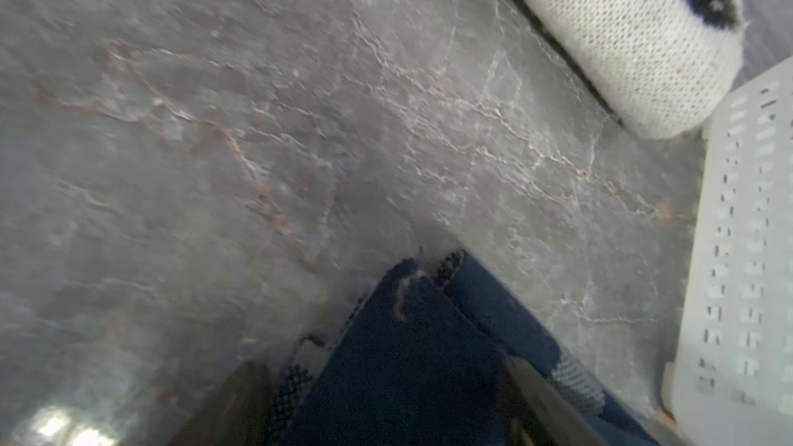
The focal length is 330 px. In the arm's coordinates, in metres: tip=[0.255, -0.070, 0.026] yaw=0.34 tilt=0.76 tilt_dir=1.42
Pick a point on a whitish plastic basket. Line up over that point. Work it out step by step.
Whitish plastic basket: pixel (757, 386)
Going straight down, the gripper lands at: (362, 364)
Offset right in the picture: about 0.159 m
Offset up in the picture: about -0.018 m
Picture right, in the arm's axes = (cos(yaw), sin(yaw)) = (cos(0.34), sin(0.34)) = (0.943, 0.333)
Picture up, in the arm's axes = (-sin(yaw), cos(yaw)) = (-0.333, 0.943)
Move = offset right * picture right + offset up * picture up = 0.159 * (0.943, 0.333) + (-0.018) * (-0.333, 0.943) = (0.156, 0.036) m
New position = tip + move = (0.255, -0.070) + (0.156, 0.036) = (0.411, -0.034) m
Distance to move = sqrt(0.156^2 + 0.036^2) = 0.160 m
Lined up before moving (within 0.02 m)? 0.160 >= 0.02, so no
